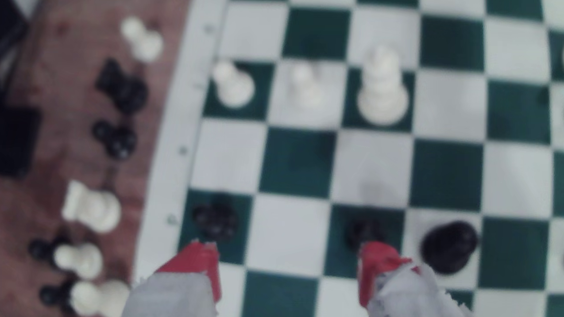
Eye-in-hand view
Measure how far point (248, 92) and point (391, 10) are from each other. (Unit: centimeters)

roughly 9 cm

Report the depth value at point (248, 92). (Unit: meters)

It's about 0.29 m away.

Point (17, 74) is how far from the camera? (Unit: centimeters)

Point (17, 74) sits about 33 cm away.

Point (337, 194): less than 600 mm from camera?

yes

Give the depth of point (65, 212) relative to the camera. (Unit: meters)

It's 0.26 m away.

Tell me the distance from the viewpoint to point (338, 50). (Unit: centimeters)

29 cm.

